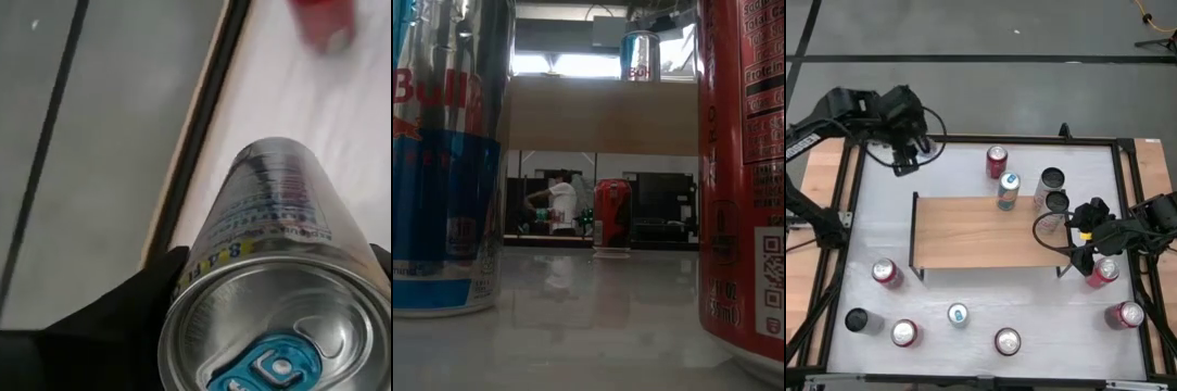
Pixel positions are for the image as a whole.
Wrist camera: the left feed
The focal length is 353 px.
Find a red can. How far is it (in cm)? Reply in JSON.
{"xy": [325, 22], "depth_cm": 32.6}
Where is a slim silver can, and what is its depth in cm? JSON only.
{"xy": [288, 271], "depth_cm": 7.2}
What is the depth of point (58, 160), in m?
1.60
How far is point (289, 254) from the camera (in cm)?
7.1
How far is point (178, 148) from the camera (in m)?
0.45
